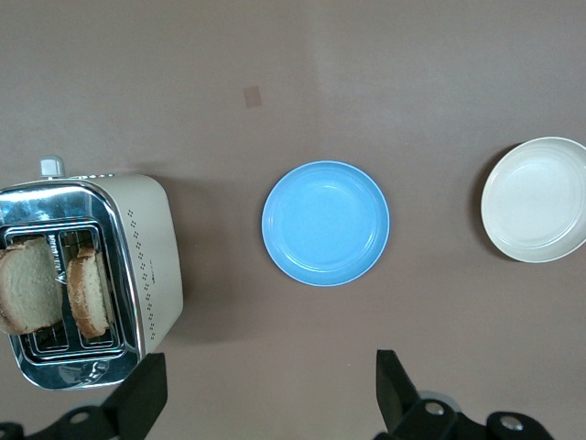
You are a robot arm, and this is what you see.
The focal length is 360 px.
Camera distance of the spot at pixel 135,399?
Answer:
121 millimetres
How far off is the spot at pixel 211,95 from whoever took this picture?
Answer:
540 millimetres
Tell me the distance from the viewpoint to the spot at pixel 164,222.
Answer:
522 millimetres
I want to know how far the spot at pixel 153,33 is from the camera.
Answer:
524 millimetres
The spot at pixel 195,66 — depth?
Answer:
533 millimetres
i need the depth for the spot at pixel 246,320
Answer:
605 millimetres
Tell me how far into the scene the spot at pixel 170,186 sits, measured from the camera.
Answer:
563 millimetres
